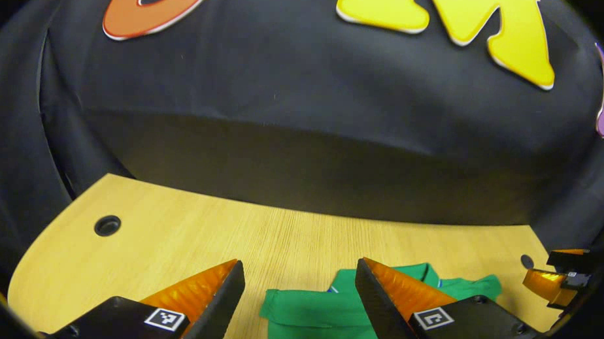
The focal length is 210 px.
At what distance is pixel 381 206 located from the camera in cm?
27.3

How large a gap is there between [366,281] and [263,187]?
7.45 inches

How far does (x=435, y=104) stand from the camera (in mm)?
181

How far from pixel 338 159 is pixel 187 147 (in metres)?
0.187

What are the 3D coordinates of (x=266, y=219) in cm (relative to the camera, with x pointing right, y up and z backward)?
(-5.2, -8.0, -29.0)

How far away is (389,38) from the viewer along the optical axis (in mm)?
151

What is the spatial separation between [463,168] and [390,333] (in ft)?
0.828

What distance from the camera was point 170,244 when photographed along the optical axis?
0.229 meters

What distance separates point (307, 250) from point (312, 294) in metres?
0.070

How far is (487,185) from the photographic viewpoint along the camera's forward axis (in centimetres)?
23.6

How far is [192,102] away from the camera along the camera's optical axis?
20.5cm

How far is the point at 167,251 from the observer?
0.218m

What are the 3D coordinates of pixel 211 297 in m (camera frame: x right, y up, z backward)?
(-0.050, -0.076, -0.084)

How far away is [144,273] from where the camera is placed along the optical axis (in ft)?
0.588

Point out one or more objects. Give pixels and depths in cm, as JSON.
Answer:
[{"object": "black booth wall", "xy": [318, 112], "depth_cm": 20.3}, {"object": "wooden table", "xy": [187, 243], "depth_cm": 23.7}]

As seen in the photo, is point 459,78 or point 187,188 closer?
point 459,78

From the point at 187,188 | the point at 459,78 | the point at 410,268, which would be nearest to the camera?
the point at 459,78

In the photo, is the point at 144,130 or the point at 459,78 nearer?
the point at 459,78
